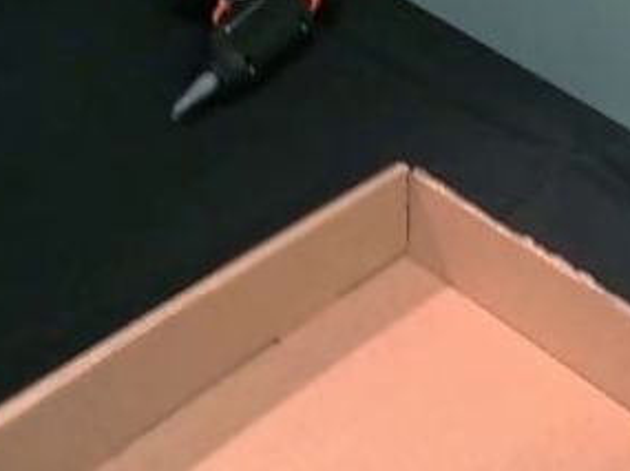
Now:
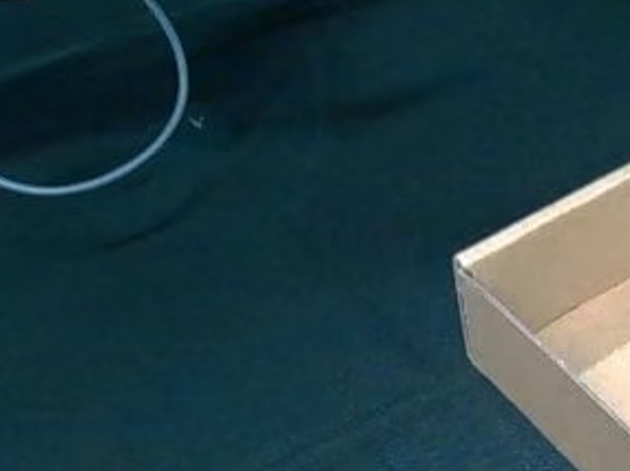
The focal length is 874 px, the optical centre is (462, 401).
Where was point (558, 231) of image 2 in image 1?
out of view
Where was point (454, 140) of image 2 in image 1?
out of view
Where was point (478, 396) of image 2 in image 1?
out of view
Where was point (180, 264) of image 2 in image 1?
out of view
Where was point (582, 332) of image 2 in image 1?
out of view
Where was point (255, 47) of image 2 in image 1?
out of view
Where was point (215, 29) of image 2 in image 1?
out of view
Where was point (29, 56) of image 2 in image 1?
out of view
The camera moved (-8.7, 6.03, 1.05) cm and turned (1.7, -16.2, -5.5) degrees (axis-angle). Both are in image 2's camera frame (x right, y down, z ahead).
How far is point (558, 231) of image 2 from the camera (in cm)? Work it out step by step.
Match in image 1: out of view, so can't triangulate
Depth by eye ~ 24.8 cm
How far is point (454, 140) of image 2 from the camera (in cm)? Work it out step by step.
Match in image 1: out of view, so can't triangulate
Depth by eye ~ 34.1 cm
